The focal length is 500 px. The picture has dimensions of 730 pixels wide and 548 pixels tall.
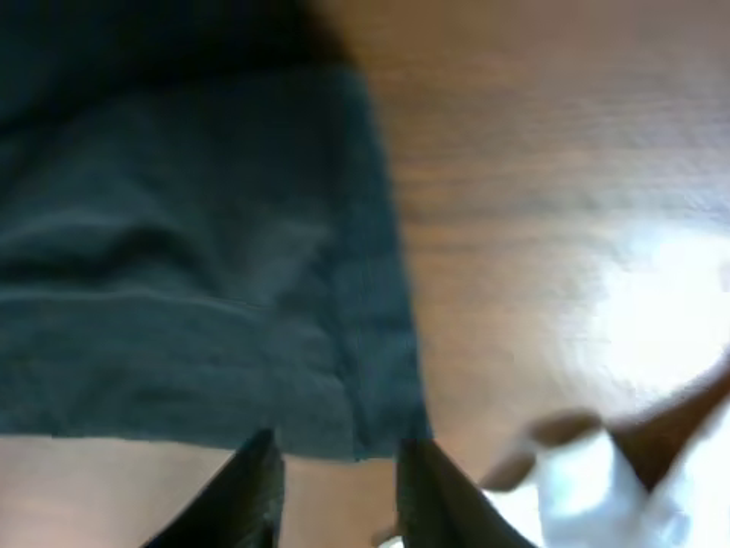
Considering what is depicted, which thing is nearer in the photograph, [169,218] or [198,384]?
[169,218]

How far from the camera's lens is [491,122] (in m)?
0.112

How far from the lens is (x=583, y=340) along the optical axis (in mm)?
141

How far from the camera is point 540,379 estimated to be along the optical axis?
0.152 meters

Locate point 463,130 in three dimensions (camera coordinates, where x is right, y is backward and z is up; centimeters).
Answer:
(2.2, -11.5, 3.3)

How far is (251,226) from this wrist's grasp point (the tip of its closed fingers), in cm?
6.9

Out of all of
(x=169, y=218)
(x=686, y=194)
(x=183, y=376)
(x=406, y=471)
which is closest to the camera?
(x=406, y=471)

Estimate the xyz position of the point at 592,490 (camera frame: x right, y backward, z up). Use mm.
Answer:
(70, -156, -67)

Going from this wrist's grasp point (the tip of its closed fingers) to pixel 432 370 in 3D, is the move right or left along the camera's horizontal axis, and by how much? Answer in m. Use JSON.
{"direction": "right", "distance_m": 0.026}

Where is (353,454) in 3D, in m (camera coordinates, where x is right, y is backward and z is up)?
(-0.005, -0.188, -0.069)

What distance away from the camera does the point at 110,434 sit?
218mm

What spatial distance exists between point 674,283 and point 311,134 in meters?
0.098

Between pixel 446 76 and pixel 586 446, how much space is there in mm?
118

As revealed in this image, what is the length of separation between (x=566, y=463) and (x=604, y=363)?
37mm

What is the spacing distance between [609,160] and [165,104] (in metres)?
0.109

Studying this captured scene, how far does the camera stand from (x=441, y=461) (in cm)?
7.7

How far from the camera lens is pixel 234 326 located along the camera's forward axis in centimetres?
16.2

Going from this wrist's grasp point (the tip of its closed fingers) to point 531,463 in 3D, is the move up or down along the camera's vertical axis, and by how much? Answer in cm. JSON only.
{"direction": "down", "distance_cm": 3.1}

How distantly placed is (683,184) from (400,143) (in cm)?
6.4

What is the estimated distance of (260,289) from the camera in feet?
0.488

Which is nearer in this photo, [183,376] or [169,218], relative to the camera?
[169,218]

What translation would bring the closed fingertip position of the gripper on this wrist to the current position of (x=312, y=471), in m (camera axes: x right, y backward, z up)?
(-0.017, -0.108, -0.047)

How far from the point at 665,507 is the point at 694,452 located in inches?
0.73

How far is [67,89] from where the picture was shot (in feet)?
0.422

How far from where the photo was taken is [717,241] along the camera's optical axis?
11.8 cm

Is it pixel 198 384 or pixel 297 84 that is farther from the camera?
pixel 198 384

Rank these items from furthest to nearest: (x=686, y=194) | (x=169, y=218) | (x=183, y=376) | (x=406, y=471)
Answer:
1. (x=183, y=376)
2. (x=169, y=218)
3. (x=686, y=194)
4. (x=406, y=471)
